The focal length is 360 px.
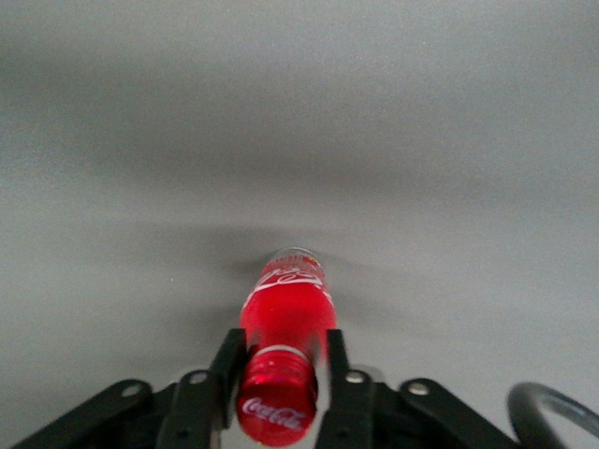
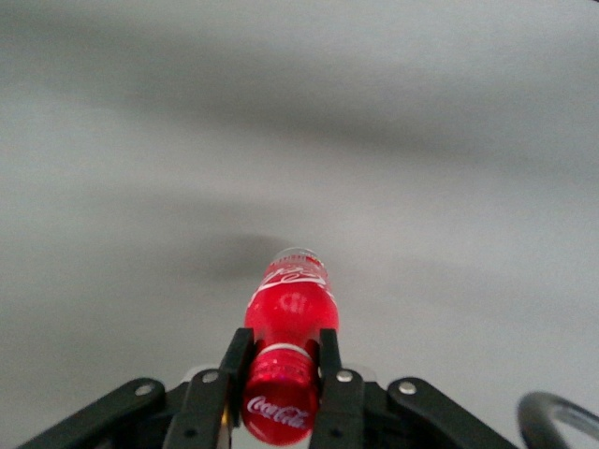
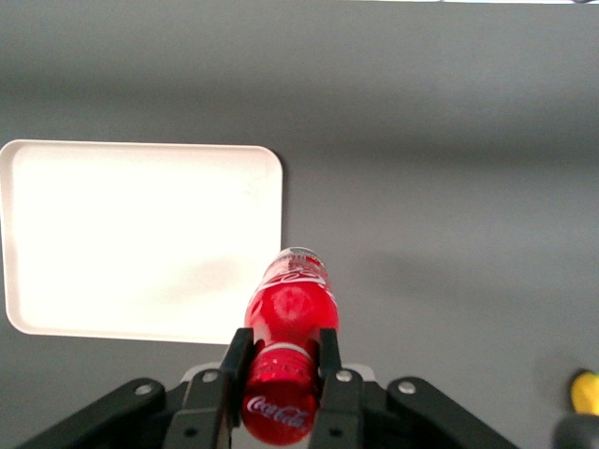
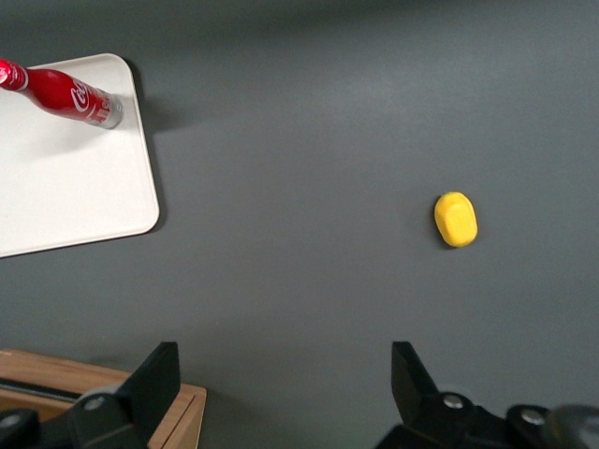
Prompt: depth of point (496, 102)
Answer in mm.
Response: 533 millimetres

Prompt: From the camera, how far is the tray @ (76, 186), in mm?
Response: 547 millimetres

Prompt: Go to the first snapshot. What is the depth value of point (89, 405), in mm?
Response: 97 millimetres

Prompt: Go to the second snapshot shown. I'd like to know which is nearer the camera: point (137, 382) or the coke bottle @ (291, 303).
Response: point (137, 382)

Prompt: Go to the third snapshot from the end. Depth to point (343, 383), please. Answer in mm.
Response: 104 millimetres

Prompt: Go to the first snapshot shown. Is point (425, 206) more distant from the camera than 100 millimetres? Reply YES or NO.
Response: YES

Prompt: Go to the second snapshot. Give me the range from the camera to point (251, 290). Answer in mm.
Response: 464 millimetres

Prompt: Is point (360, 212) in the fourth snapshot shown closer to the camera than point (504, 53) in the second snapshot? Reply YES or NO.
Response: NO

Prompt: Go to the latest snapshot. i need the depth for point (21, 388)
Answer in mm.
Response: 486 millimetres

